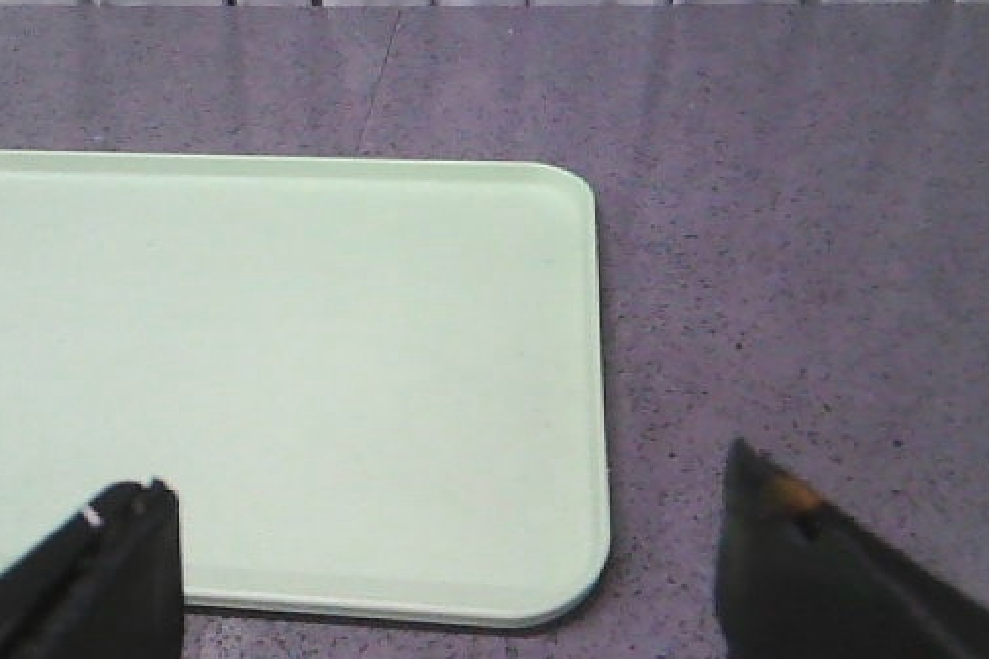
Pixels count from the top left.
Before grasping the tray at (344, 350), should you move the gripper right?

No

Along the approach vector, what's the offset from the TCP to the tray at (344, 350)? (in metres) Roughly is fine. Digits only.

0.27

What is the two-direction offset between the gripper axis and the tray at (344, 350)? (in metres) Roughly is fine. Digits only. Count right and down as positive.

-0.04, 0.10

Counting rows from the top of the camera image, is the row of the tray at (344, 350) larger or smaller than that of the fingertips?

Smaller

